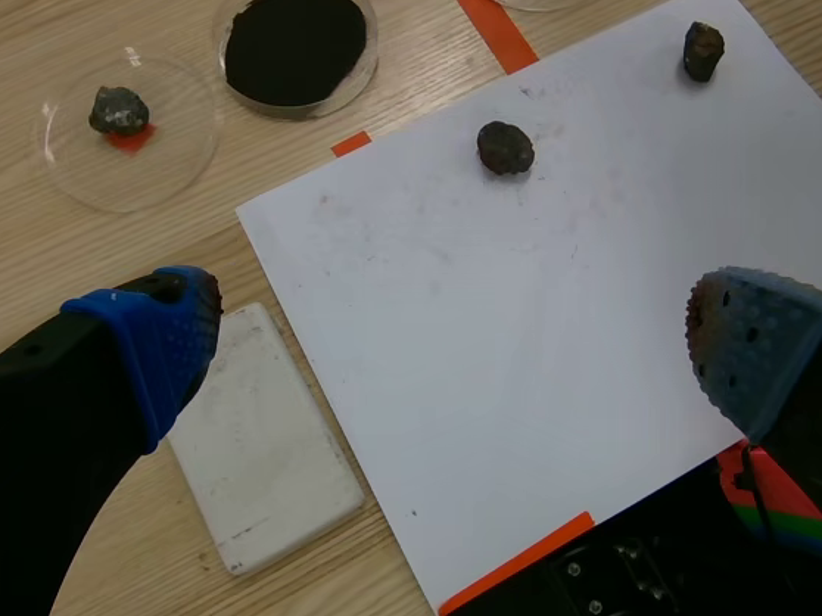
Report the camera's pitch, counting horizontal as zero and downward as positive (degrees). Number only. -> 75
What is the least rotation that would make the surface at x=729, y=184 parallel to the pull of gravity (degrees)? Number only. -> 90
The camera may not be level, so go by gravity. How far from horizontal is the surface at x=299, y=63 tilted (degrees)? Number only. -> 1
